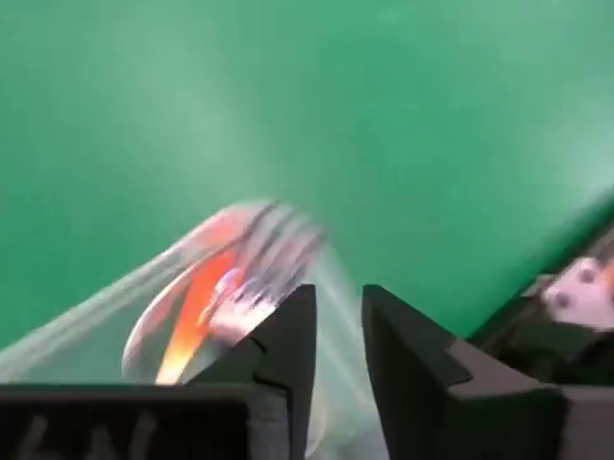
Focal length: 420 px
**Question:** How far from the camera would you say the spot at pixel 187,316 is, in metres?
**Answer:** The depth is 0.197 m.

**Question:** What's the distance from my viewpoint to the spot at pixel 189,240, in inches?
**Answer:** I'd say 8.0 in.

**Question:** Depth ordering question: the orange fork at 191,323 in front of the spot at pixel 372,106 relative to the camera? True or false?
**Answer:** true

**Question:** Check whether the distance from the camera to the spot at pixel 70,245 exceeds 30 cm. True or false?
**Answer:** false

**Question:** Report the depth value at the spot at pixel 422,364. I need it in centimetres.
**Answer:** Depth: 7.3 cm.

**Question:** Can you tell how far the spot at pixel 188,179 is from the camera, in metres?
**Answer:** I'd say 0.204 m.

